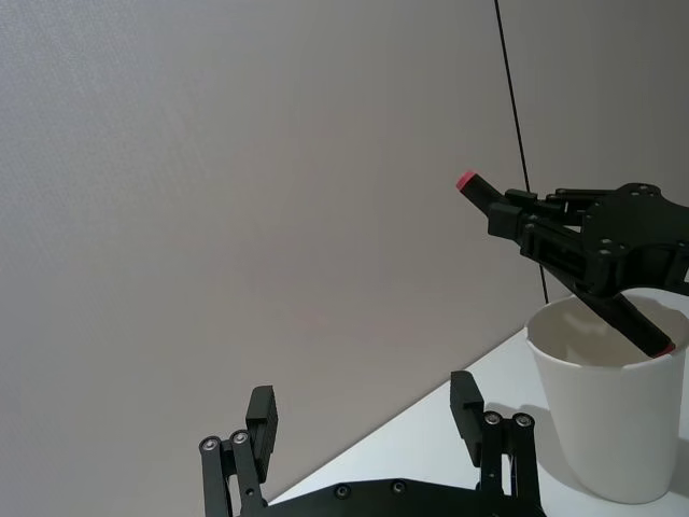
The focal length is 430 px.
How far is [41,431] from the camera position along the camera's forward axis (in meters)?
0.260

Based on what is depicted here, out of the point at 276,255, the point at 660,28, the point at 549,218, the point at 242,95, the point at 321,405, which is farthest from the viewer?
the point at 660,28

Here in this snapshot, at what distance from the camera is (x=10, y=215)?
243 mm

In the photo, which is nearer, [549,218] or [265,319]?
[549,218]

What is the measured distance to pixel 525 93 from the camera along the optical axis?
43.6 cm

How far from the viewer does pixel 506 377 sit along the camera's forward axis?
0.415 meters

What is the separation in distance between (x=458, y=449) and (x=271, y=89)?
1.053ft

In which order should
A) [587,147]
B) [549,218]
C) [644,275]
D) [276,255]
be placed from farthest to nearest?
[587,147]
[276,255]
[549,218]
[644,275]

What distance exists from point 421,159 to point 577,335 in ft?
0.627

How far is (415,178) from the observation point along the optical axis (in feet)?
1.249

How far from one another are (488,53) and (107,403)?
1.426 ft

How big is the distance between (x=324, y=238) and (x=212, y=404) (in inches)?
5.97

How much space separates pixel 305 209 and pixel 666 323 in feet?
0.841

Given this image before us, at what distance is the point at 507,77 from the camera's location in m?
0.426

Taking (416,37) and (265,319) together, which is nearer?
(265,319)

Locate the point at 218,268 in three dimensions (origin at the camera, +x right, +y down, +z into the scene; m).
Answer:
(-0.092, 0.012, 0.306)

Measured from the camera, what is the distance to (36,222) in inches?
9.83

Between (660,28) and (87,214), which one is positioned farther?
(660,28)

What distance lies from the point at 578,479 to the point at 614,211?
7.83 inches

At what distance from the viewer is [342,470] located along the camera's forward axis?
0.358m

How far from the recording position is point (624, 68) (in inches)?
20.33

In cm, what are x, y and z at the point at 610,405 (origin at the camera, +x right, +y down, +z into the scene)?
(15.1, 8.8, 24.0)

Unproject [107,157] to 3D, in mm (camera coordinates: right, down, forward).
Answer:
(-150, -59, 265)
